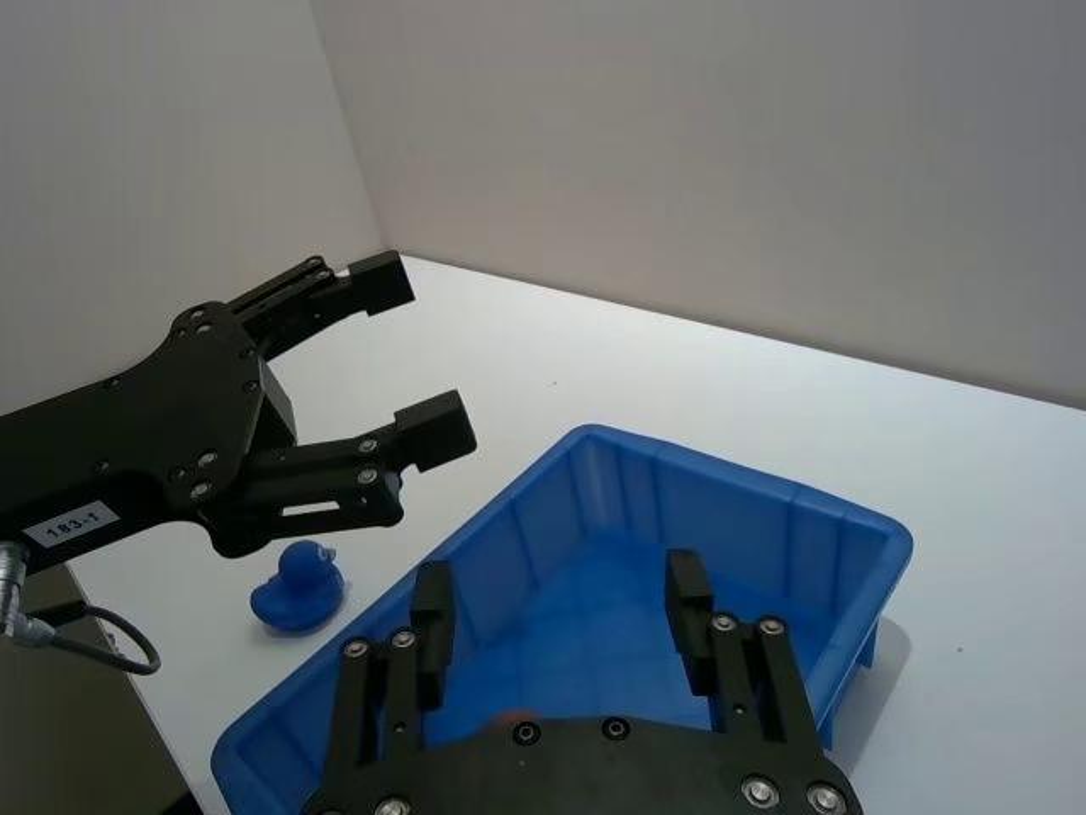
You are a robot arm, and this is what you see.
Q: Which is the more distant of the box and the small blue toy? Tell me briefly.
A: Probably the small blue toy.
Q: will need to grip the small blue toy, how wide is it
Answer in a sentence.
A: That'd be about 2.1in.
Q: Determine the distance from the box at [745, 493] to the small blue toy at [299, 591]. Tell me briefly.
A: Around 9.9in.
